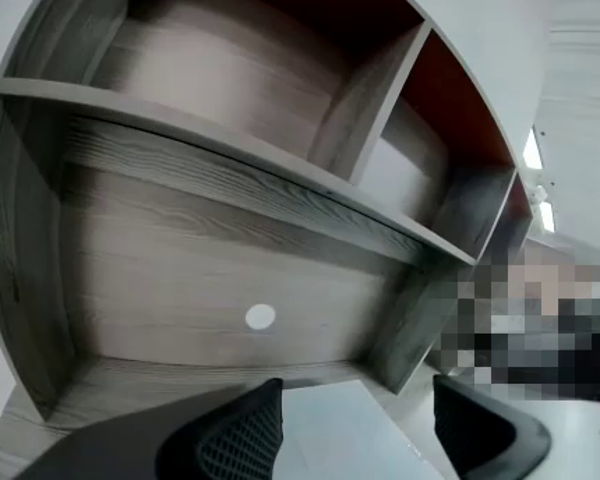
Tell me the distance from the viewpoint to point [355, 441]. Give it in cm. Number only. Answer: 19.6
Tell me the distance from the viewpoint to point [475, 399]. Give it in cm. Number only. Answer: 4.9
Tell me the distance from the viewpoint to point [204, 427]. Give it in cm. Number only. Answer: 6.5
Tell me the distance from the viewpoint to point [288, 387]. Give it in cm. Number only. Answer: 33.6
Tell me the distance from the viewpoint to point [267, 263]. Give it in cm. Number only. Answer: 32.5
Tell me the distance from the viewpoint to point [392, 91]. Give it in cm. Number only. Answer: 16.7
